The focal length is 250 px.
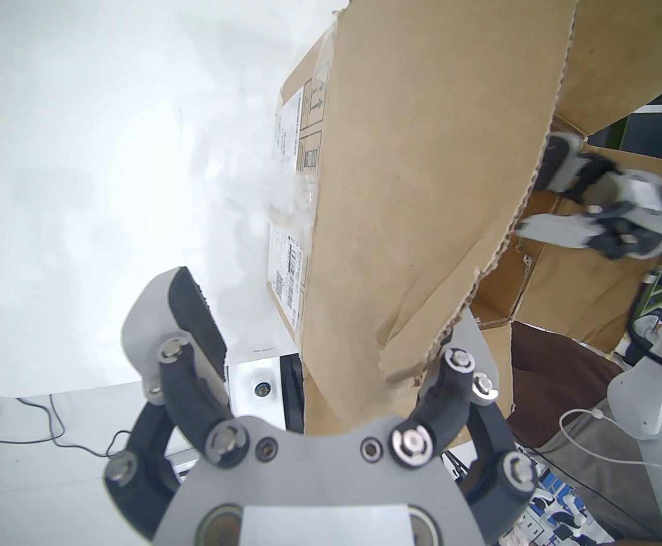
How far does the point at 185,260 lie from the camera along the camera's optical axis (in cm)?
29.8

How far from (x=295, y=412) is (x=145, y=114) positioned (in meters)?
0.858

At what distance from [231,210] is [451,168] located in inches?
10.76

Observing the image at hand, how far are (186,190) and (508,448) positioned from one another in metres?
0.328

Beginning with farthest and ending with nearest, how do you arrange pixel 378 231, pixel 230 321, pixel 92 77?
pixel 230 321 > pixel 92 77 > pixel 378 231

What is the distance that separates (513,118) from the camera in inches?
2.41

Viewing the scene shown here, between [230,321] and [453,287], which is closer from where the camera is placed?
[453,287]

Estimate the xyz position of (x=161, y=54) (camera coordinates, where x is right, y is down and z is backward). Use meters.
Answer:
(-0.158, -0.218, -0.224)

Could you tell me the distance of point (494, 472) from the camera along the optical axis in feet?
0.206

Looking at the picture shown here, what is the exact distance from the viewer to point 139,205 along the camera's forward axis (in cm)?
26.2

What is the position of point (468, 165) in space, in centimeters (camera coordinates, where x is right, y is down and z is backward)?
(4.4, -3.3, -7.1)

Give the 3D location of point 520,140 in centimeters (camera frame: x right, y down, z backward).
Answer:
(5.1, -3.5, -6.0)

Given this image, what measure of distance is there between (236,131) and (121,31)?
13.3 cm

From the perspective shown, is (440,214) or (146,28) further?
(146,28)

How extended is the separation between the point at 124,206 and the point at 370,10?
0.930 feet

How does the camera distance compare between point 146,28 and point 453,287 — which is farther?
point 146,28

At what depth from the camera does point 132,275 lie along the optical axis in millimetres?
282

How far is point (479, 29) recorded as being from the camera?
0.210ft

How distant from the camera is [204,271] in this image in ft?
1.022

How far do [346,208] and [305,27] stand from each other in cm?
27.8

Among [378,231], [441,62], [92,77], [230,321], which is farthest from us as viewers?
[230,321]

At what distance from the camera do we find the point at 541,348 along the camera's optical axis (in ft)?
2.495

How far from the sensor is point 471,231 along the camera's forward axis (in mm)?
72
